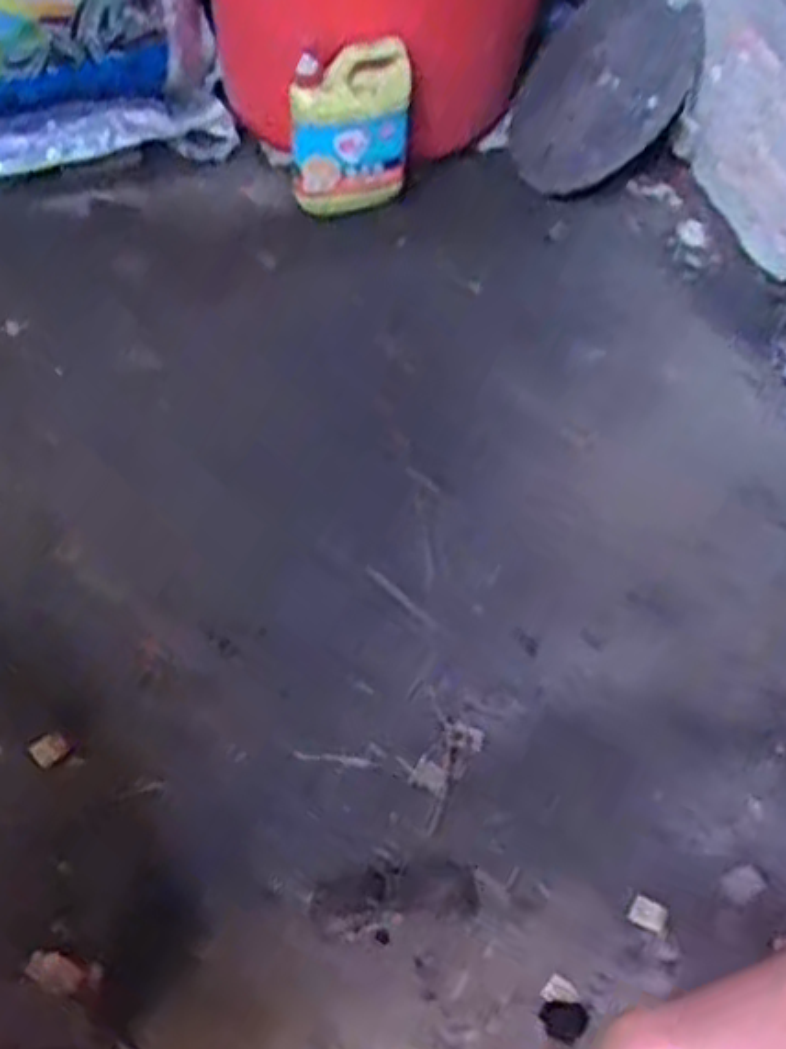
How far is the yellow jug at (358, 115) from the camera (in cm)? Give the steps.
Opposite edges: (350, 44), (350, 213)
Real size: about 21.6 cm
Apparent size = 213 - 44 = 169 px
Focal length: about 1170 px
Distance = focal length * real size / apparent size = 1170 * 21.6 / 169 = 149.5 cm
